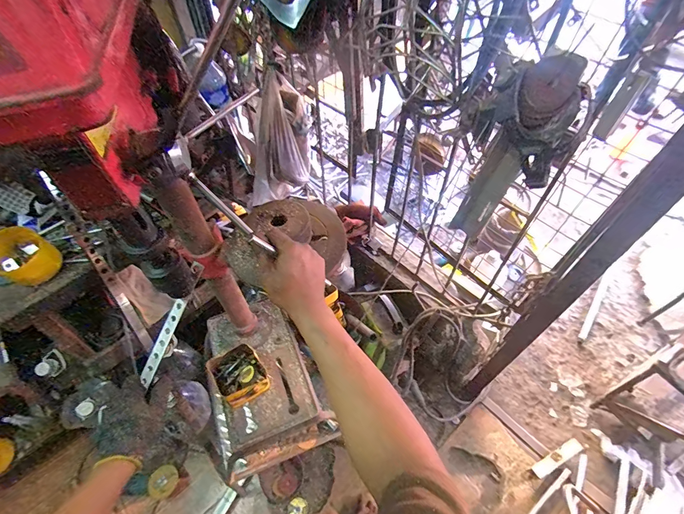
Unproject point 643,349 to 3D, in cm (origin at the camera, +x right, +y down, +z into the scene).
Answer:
(130.4, 40.0, 150.7)

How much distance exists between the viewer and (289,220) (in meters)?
0.694

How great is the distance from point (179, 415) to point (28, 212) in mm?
668

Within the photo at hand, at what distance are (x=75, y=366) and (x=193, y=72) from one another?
0.981 metres

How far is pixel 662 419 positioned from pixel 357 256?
3.797 feet

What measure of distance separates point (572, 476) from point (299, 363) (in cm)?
104.2

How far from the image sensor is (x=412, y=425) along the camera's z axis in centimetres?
35.0

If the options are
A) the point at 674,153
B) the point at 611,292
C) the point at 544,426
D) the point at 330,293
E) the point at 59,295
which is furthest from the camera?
the point at 611,292

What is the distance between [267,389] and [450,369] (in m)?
0.722

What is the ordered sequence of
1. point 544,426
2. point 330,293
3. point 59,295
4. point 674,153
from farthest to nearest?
1. point 544,426
2. point 330,293
3. point 59,295
4. point 674,153

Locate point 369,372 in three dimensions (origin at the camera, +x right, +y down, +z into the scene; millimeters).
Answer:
(30, 128, 385)

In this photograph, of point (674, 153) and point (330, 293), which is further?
point (330, 293)

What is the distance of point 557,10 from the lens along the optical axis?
537 millimetres

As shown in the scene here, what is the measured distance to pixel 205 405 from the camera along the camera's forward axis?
42.18 inches

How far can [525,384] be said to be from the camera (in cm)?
142.9

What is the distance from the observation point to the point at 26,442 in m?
1.041

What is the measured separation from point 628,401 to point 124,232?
5.519 feet

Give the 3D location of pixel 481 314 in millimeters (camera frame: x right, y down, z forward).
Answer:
(436, 179, 1088)

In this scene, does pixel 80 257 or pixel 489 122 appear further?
pixel 80 257

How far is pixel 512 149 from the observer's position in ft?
2.063

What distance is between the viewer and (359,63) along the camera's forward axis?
736 millimetres

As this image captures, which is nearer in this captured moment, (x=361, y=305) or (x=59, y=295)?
(x=59, y=295)

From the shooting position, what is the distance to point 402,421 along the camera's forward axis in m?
0.353
